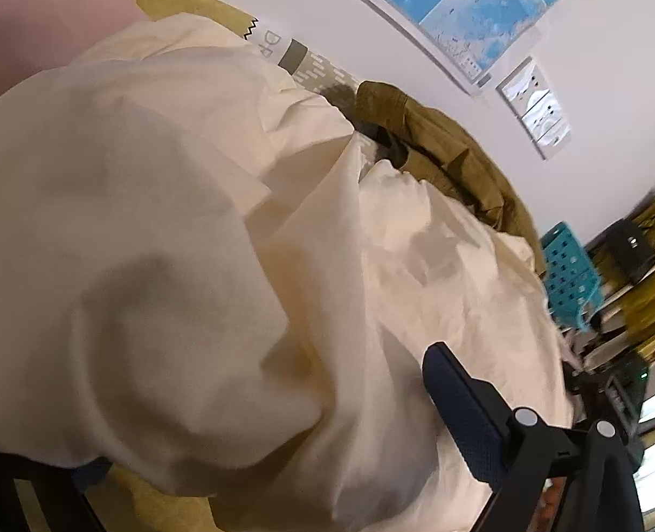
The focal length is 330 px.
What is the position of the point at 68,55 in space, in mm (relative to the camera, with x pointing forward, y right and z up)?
(99, -124, 103)

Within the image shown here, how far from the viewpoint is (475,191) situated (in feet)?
1.13

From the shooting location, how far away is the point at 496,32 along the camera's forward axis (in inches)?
12.68

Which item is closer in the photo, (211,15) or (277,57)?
(211,15)

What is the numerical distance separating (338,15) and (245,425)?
1.293ft

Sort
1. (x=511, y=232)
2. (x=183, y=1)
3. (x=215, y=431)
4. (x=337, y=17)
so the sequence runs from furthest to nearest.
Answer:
(x=511, y=232)
(x=337, y=17)
(x=183, y=1)
(x=215, y=431)

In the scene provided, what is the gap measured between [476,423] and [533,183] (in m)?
0.69

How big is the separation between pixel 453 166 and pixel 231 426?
1.154ft

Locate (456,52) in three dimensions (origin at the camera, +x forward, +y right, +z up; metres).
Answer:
(0.349, 0.182, 0.278)

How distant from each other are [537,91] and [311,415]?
57.6 cm

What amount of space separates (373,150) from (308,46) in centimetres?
14.8

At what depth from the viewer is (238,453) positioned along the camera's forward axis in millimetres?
71

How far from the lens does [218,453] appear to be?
69 mm

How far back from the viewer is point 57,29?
0.10 metres

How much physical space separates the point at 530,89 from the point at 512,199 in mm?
217

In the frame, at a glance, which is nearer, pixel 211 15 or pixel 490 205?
pixel 211 15

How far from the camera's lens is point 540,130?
475 millimetres

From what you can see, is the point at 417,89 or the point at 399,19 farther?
the point at 417,89

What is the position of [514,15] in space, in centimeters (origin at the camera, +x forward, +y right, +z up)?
(29.8, 27.0, 32.8)

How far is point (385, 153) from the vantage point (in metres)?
0.36

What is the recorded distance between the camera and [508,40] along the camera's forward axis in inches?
13.09

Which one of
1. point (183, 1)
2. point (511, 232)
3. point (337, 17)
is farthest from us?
point (511, 232)

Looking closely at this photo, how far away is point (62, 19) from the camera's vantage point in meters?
0.10
